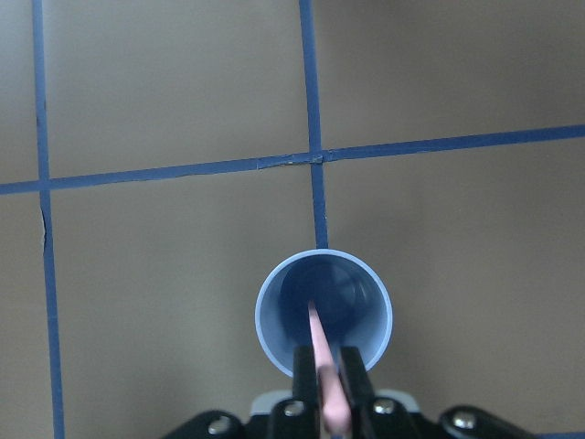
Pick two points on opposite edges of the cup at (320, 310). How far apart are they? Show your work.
Physical size: about 7.8 cm
Edges: (255, 316), (390, 305)
Size in pixels = sqrt((390 - 255)^2 + (316 - 305)^2) = 135 px
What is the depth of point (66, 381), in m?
0.371
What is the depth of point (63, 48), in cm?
38.4
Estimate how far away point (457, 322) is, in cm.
33.8
